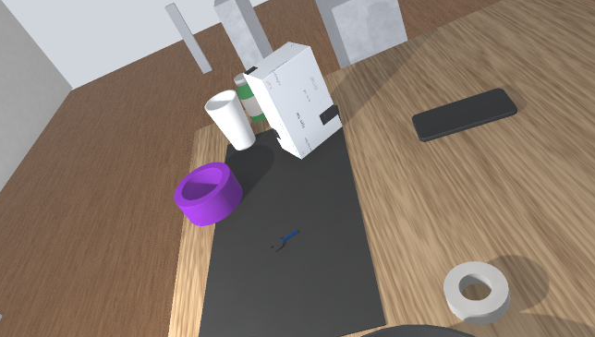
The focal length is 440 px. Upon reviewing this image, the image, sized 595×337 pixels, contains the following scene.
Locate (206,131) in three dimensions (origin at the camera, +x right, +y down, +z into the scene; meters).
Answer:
(-0.204, -0.083, 0.978)

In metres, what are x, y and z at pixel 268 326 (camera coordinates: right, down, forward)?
(-0.036, 0.191, 0.535)

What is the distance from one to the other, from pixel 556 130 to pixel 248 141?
516mm

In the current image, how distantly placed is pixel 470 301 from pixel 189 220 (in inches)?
18.41

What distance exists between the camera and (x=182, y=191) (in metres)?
0.743

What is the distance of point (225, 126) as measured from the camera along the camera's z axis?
2.674 feet

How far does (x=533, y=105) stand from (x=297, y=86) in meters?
0.354

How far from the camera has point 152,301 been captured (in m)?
2.030

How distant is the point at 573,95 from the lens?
2.053ft

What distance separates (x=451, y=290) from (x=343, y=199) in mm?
224

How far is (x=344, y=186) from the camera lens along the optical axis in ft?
2.187

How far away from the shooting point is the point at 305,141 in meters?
0.750

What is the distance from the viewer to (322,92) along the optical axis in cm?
73.5

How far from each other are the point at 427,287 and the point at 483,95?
34.9 cm

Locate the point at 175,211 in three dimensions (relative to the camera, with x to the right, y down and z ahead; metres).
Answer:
(-0.698, 0.246, 2.495)

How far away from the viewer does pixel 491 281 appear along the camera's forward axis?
450 mm

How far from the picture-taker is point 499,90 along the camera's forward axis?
682 mm
